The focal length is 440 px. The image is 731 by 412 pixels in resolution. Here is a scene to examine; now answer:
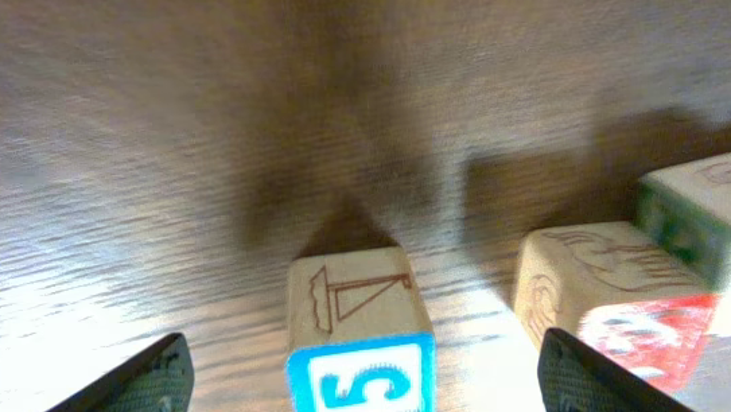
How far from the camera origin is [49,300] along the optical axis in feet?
0.344

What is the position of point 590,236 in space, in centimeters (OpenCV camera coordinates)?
(5.6, 0.8, 10.9)

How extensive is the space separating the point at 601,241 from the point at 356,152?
64 millimetres

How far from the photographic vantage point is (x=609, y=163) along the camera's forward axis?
107 mm

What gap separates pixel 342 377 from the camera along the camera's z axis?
8.7 cm

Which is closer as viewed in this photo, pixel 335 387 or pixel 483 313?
pixel 335 387

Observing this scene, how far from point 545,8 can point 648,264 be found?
61 mm

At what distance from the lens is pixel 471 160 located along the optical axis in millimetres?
102

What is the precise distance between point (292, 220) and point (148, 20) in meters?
0.050

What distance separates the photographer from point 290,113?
0.298 feet

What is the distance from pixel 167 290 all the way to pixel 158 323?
1.1cm

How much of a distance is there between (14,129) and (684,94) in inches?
5.72

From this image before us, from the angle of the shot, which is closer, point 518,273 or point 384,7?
point 384,7

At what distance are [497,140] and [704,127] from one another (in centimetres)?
5.4

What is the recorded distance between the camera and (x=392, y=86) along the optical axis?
9.1 centimetres

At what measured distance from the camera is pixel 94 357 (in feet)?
0.376

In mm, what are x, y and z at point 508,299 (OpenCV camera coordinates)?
(41, 27, 125)

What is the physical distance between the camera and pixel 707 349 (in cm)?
14.9

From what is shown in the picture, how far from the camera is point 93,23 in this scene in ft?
0.257

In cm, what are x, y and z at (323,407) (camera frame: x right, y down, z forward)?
(-0.9, 4.1, 9.0)
